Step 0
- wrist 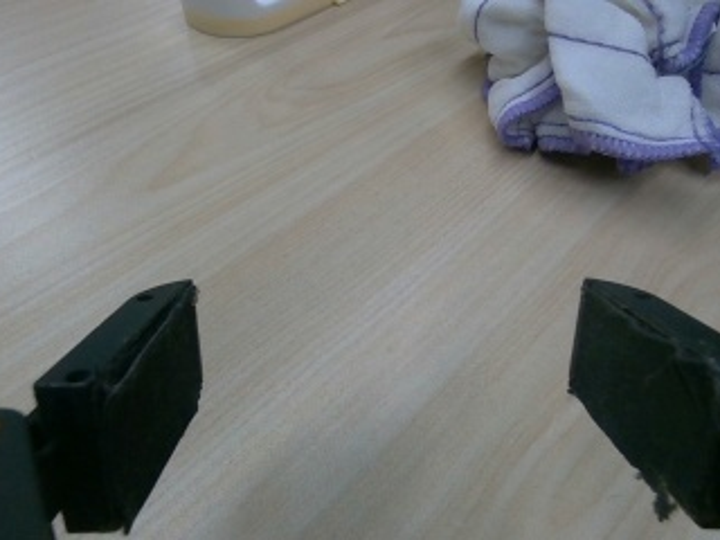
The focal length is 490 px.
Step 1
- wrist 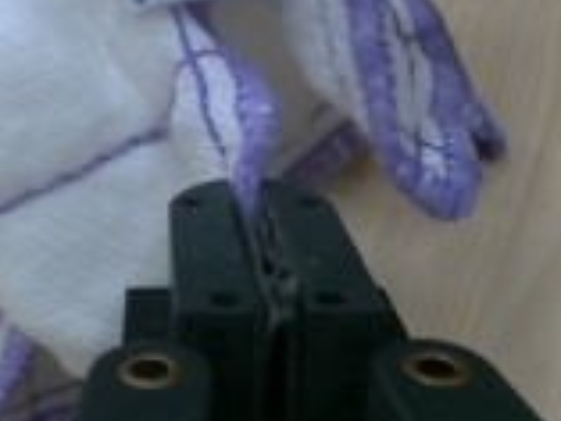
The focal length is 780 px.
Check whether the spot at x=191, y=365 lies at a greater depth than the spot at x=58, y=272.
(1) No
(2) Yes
(1)
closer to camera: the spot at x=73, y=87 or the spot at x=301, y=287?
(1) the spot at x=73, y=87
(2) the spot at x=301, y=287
(2)
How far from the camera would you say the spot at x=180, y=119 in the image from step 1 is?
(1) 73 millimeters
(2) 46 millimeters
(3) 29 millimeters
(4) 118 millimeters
(4)
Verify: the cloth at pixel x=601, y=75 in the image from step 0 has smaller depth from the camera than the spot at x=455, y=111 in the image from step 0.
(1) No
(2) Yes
(2)
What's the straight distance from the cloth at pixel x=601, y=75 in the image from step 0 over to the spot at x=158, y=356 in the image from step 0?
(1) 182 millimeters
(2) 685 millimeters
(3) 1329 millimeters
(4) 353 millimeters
(1)
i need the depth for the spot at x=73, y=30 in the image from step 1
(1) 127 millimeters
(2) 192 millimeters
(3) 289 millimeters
(1)
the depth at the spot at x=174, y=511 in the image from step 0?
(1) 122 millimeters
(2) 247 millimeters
(1)
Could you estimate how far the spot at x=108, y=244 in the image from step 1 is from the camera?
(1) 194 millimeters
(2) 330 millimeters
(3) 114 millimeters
(3)
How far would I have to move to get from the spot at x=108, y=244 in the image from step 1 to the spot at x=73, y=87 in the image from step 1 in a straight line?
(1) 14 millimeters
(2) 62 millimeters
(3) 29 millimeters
(3)
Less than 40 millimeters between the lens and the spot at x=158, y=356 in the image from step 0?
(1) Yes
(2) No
(2)
